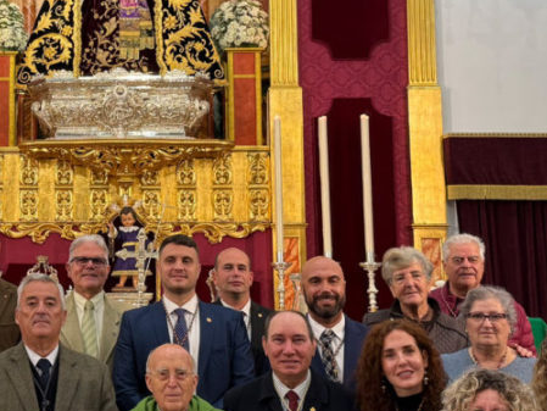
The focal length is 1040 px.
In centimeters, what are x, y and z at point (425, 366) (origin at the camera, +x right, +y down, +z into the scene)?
(46, 49, 318)

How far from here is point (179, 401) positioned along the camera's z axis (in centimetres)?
312

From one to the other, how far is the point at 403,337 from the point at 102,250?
1430 mm

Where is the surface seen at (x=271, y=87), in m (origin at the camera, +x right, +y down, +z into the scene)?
(-0.02, -0.88, 7.83)

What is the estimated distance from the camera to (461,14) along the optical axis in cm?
807

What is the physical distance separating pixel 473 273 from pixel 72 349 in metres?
1.67

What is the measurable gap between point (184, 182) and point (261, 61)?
1.13 meters

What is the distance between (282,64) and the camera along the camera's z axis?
789 cm

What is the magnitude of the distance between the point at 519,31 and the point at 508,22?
4.1 inches

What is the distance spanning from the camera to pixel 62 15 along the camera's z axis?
297 inches

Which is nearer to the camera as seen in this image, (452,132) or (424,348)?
(424,348)

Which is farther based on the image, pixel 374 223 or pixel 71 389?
pixel 374 223

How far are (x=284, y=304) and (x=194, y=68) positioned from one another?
103 inches

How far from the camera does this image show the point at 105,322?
4.10 m

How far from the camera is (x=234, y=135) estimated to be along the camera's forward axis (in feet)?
25.0

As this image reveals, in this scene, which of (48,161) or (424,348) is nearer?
(424,348)

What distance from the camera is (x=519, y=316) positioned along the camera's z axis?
392 centimetres

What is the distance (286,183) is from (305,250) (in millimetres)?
518

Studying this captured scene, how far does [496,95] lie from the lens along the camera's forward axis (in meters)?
7.97

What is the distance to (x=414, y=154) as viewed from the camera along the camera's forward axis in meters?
7.80

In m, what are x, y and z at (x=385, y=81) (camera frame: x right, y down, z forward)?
(0.82, -0.92, 7.92)
